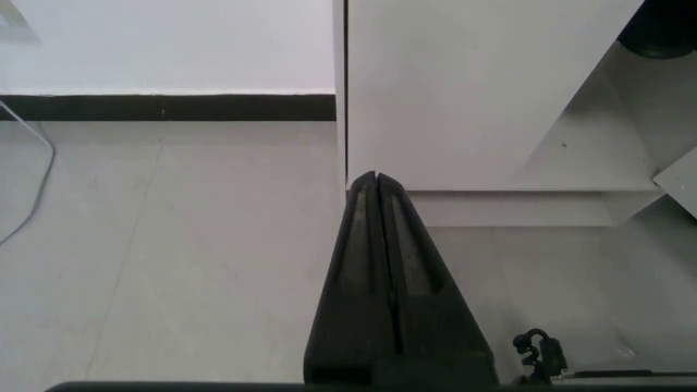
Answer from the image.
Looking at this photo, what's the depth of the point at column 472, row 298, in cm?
Approximately 61.1 cm

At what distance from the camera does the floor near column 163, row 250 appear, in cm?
Approximately 63.9 cm

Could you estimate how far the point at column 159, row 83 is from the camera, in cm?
Approximately 71.1 cm

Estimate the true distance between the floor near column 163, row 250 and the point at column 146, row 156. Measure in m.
Approximately 0.228 m

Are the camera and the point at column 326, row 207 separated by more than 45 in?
Nope

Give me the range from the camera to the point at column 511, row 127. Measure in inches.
Approximately 17.2 in

